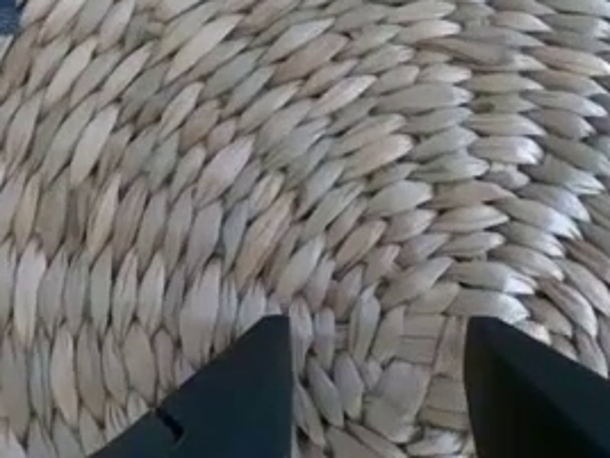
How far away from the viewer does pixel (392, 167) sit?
Depth: 0.121 m.
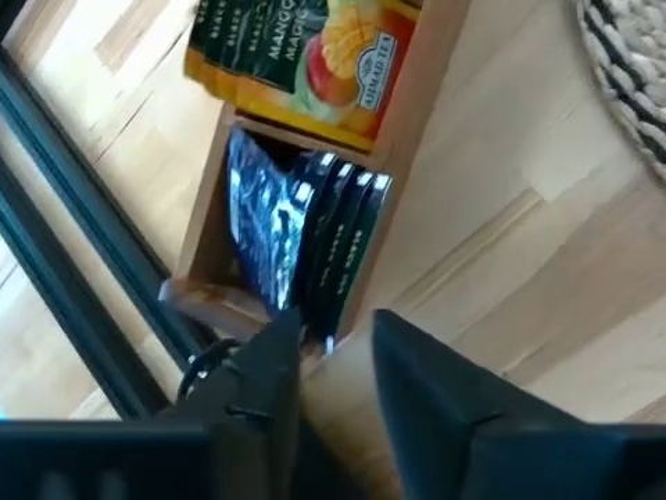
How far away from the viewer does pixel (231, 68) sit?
Depth: 0.167 m.
